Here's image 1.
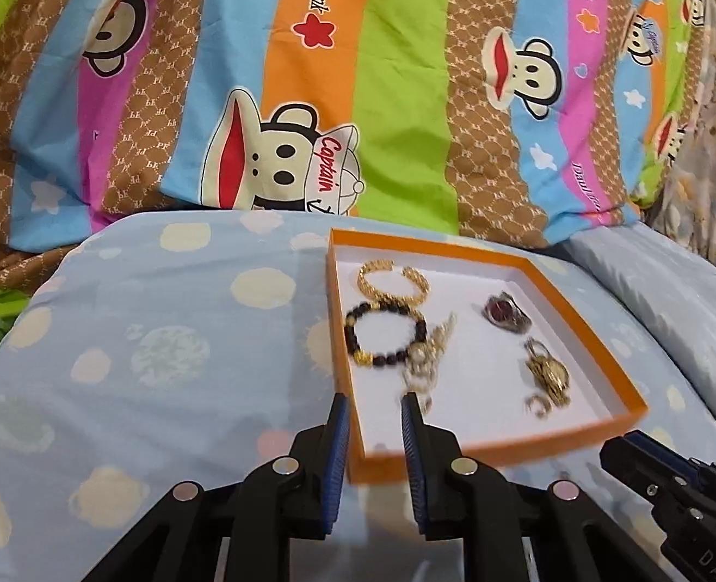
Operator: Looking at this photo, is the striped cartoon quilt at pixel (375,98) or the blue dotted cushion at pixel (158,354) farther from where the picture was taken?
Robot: That would be the striped cartoon quilt.
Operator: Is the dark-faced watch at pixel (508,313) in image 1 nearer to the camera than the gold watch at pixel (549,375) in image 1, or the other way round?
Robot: The gold watch, I think.
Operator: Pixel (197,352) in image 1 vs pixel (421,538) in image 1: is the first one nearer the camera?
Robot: no
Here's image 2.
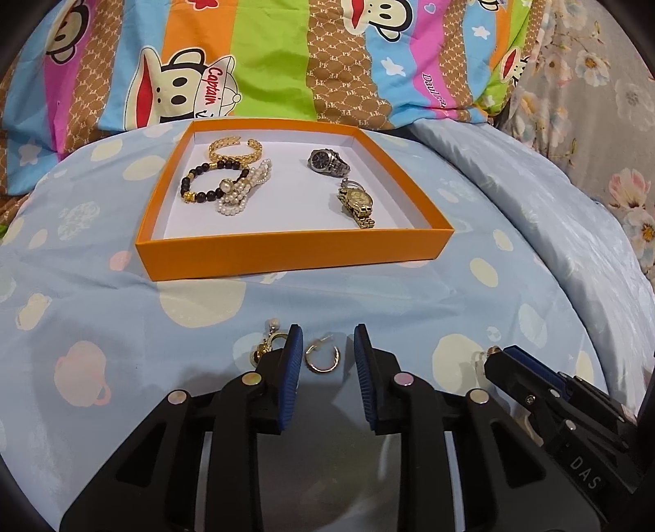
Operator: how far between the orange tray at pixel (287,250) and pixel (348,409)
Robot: Best guess: 0.090 metres.
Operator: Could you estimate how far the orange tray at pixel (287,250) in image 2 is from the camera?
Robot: Roughly 0.139 metres.
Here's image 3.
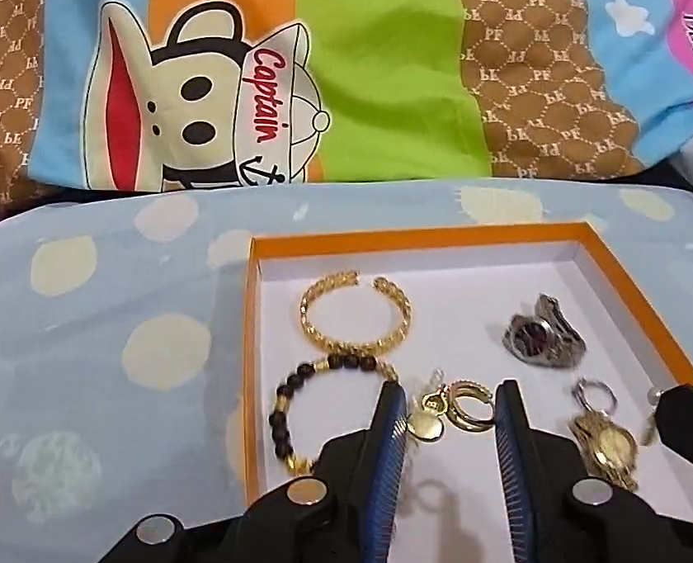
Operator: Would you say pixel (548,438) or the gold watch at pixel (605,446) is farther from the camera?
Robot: The farther one is the gold watch at pixel (605,446).
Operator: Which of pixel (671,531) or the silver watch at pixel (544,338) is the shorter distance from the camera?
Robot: The nearer one is pixel (671,531).
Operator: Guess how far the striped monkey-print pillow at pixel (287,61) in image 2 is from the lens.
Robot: I'd estimate 0.348 metres.
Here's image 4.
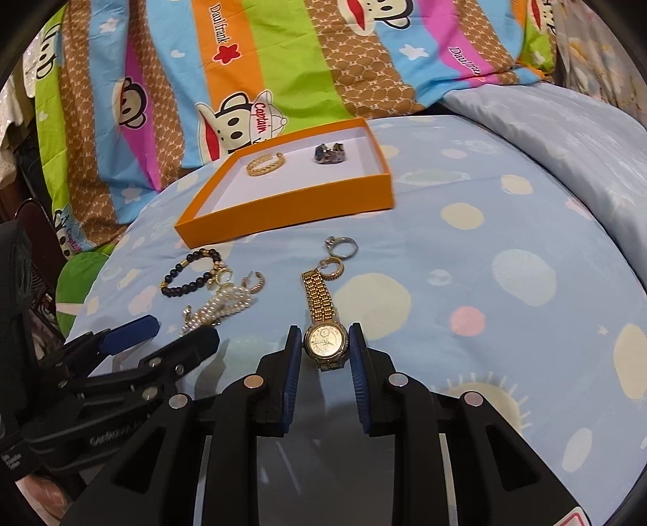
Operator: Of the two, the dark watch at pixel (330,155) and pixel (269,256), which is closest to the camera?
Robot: Should be pixel (269,256).
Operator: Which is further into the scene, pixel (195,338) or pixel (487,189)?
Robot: Pixel (487,189) sits farther back.
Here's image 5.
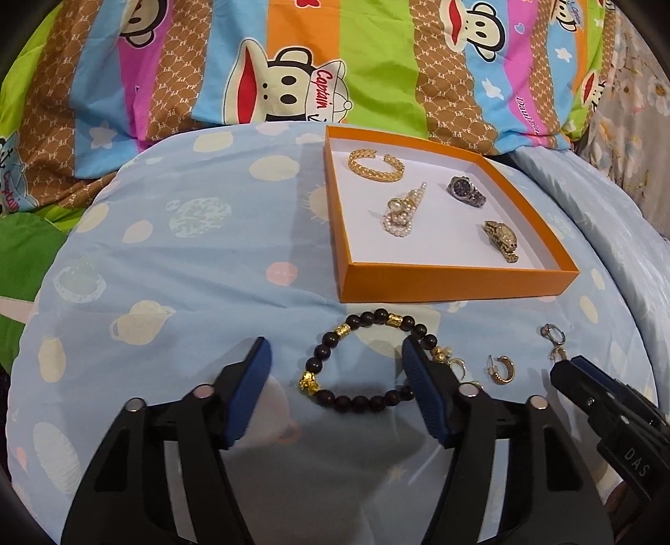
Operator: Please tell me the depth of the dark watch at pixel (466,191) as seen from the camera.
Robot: The depth is 0.234 metres.
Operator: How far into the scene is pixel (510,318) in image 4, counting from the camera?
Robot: Somewhere near 0.111 metres.
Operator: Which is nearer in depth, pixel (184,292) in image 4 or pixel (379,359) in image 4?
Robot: That would be pixel (379,359) in image 4.
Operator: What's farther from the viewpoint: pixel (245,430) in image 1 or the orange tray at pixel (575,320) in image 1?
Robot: The orange tray at pixel (575,320) in image 1 is more distant.
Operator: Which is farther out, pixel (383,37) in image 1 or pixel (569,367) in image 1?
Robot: I think pixel (383,37) in image 1.
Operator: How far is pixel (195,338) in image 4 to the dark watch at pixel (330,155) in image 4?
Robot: approx 0.252 metres
